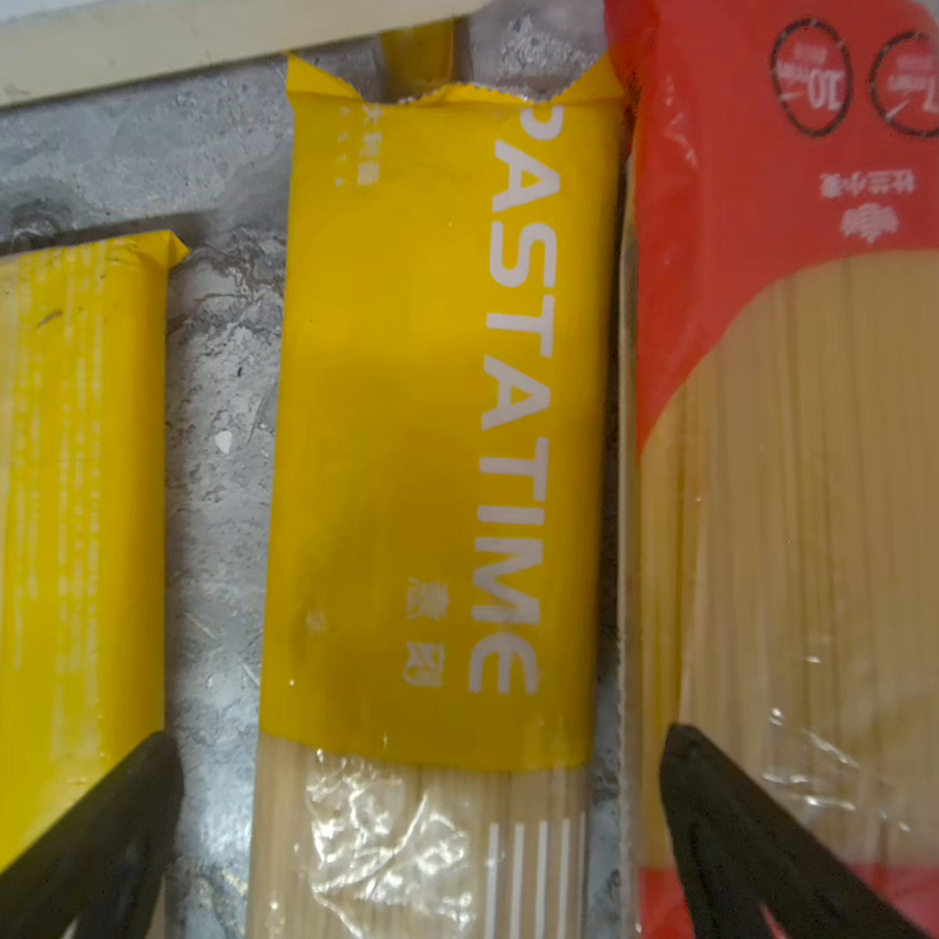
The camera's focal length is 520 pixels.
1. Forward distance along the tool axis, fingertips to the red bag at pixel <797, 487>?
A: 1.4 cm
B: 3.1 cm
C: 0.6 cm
B: 3.1 cm
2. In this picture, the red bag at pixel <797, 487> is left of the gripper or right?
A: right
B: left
A: right
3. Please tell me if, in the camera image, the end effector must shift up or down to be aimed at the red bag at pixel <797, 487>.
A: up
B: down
A: up
